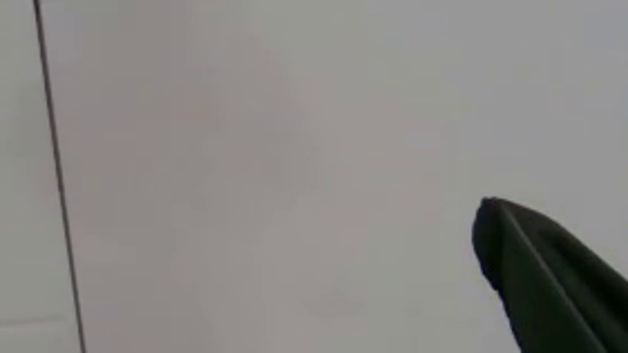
am i right that pixel (606, 202) is further from camera than pixel (463, 79)
Answer:
Yes
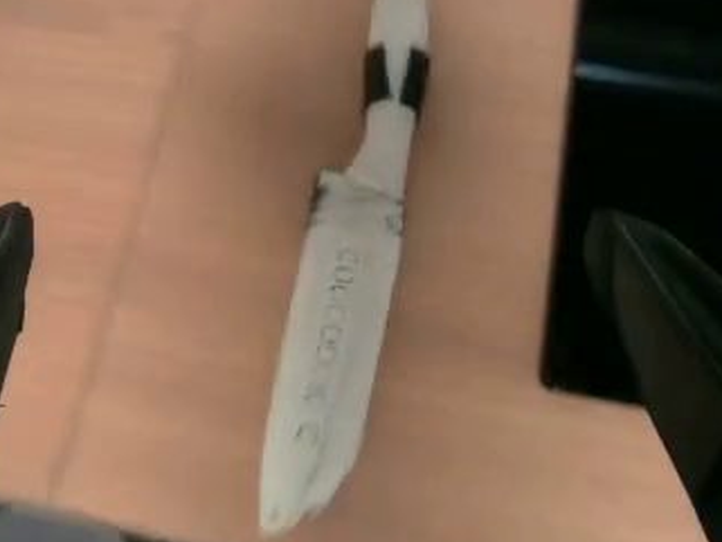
am i right that pixel (246, 48) is further from camera than pixel (219, 518)
Answer:
Yes
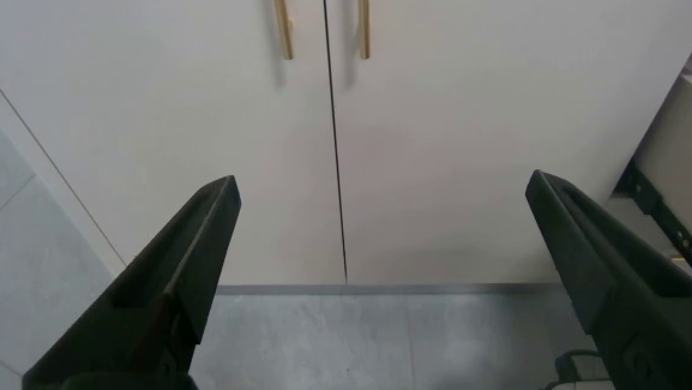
am i right that pixel (290, 311) is further from camera than pixel (324, 132)
Answer:
Yes
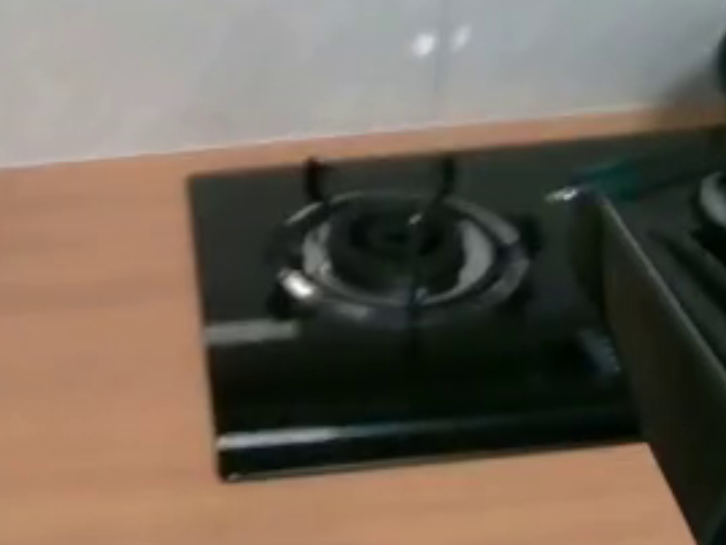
am i right that pixel (114, 357) is further from camera than pixel (85, 128)
Answer:
No
